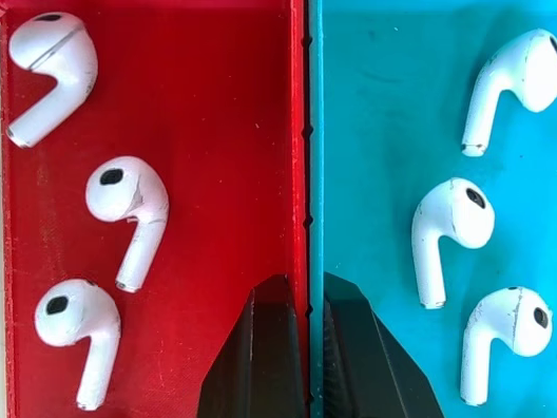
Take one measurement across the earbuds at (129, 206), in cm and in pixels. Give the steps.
Real span ≈ 3.2 cm
Opposite edges: (112, 160), (151, 265)
Span in the image = √((151 - 112)² + (265 - 160)²) = 112 px
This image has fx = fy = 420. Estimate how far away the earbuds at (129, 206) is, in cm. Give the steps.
Distance = focal length × real span / span in the image = 420 × 3.2 / 112 = 12.0 cm
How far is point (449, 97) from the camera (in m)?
0.132
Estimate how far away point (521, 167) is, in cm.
13.4
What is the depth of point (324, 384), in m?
0.075
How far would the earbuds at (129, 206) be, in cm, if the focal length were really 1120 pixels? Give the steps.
Distance = focal length × real span / span in the image = 1120 × 3.2 / 112 = 32.0 cm
